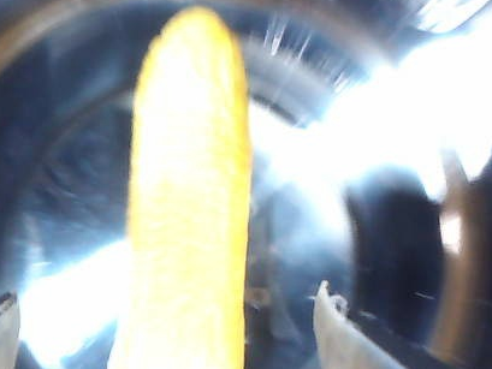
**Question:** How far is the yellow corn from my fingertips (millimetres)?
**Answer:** 40mm

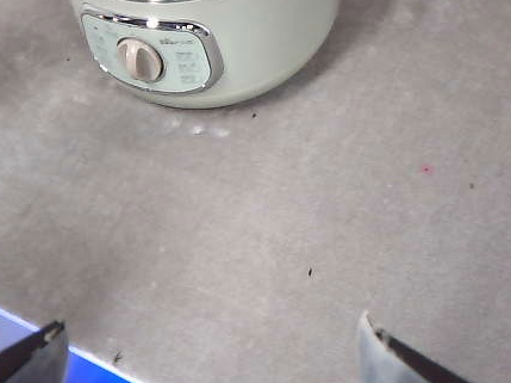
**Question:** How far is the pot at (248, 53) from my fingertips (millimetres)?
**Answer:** 338mm

